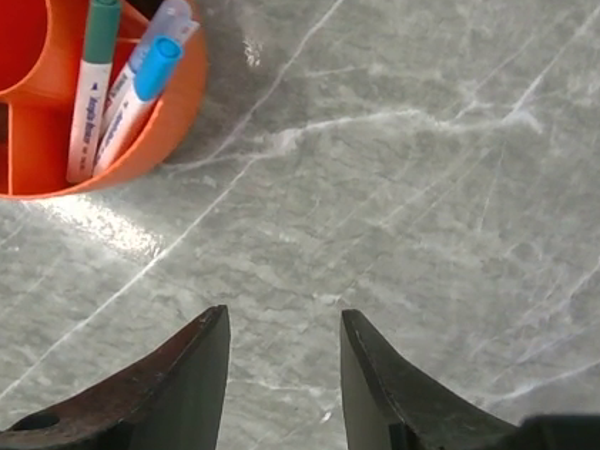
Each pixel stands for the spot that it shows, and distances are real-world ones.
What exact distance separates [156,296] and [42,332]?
3.42 inches

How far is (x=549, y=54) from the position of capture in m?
0.325

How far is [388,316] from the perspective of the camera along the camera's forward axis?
1.180 feet

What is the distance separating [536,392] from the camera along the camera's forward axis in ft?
1.184

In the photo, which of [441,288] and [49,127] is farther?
[441,288]

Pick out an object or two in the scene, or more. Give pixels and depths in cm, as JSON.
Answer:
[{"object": "pot", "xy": [141, 148], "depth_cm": 26.4}]

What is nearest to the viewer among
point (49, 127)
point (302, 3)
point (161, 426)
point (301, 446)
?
point (161, 426)

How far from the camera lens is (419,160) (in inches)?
13.42

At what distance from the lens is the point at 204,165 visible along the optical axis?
0.352 m

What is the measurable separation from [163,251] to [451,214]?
7.24 inches

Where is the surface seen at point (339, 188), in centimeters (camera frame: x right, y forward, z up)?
(2.5, 34.8, 2.2)

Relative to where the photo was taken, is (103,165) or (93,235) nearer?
(103,165)

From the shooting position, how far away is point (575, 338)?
353mm

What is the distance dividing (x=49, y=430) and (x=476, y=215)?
1.016ft

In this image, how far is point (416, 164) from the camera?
34.1 cm

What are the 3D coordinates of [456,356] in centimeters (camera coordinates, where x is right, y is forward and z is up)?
(10.2, 36.1, -8.6)

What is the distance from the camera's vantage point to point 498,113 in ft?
1.091

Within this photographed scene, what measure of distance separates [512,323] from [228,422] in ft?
0.659
